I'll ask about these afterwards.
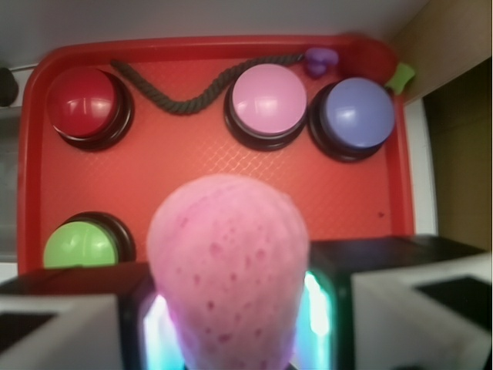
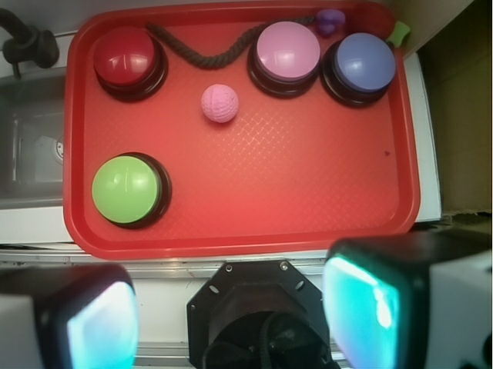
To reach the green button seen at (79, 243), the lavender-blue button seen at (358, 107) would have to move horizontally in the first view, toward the left.
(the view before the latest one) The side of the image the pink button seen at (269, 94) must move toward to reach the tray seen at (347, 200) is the right.
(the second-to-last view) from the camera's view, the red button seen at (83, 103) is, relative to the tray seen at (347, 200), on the left.
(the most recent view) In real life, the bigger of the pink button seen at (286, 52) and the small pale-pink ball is the pink button.
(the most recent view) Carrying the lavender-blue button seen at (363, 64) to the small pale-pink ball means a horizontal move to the left in the frame.
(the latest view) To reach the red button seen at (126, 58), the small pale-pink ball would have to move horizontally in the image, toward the left.
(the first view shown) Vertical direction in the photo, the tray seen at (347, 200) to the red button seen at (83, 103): up.
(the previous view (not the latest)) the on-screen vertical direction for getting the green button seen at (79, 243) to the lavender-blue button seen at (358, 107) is up
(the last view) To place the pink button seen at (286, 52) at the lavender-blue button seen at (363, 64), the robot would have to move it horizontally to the right in the image.
